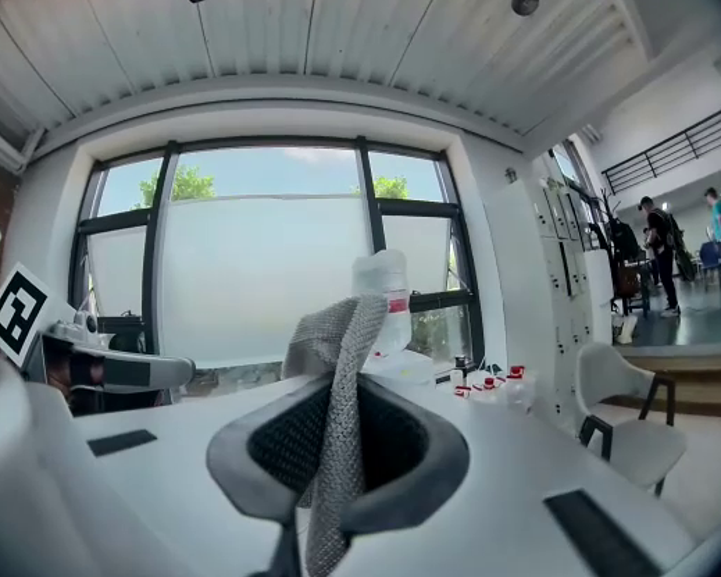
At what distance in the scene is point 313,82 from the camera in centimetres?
115.1

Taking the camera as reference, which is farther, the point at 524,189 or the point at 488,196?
the point at 488,196

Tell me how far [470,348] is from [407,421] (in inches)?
83.06

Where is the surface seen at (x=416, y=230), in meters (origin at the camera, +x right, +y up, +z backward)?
(0.498, 0.513, -1.795)

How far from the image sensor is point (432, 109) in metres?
1.467

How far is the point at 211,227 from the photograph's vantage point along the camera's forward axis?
127.2cm

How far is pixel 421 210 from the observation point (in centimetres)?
173.1

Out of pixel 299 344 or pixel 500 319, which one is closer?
pixel 299 344

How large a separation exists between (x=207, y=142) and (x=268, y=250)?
45.19 inches

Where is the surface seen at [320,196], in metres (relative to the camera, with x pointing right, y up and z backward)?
(-0.314, 0.721, -1.538)

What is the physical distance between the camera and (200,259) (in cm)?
123.5

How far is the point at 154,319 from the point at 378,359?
149.9 cm

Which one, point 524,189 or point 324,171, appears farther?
point 324,171

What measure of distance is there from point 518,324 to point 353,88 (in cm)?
223.1

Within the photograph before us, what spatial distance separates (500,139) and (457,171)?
0.767m

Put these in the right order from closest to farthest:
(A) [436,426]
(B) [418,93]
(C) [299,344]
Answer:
(A) [436,426] < (C) [299,344] < (B) [418,93]

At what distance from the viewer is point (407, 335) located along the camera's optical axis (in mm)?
951

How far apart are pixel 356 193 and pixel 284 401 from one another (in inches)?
68.97

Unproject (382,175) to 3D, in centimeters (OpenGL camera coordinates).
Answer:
(21.2, 102.0, -175.2)

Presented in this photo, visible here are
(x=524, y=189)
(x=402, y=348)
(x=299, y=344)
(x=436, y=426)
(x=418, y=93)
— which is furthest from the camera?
(x=418, y=93)

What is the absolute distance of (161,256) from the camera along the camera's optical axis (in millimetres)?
1142

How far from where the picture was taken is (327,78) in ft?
3.893

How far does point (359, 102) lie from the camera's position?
52.33 inches
